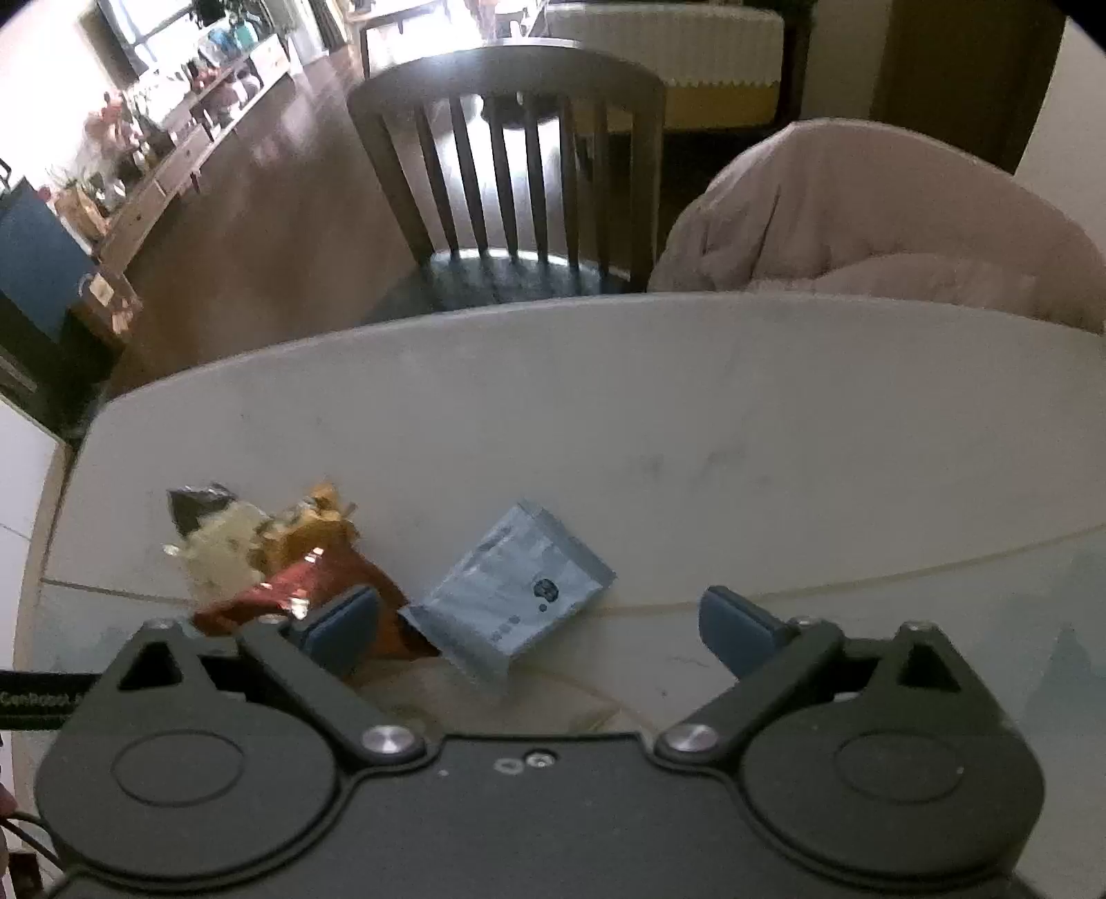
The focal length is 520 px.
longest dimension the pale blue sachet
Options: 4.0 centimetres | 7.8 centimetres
7.8 centimetres
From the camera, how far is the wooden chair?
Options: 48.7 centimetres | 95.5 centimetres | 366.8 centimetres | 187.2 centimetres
48.7 centimetres
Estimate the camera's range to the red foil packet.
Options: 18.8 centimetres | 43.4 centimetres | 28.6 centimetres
18.8 centimetres
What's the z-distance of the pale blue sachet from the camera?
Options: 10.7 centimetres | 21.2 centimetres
21.2 centimetres
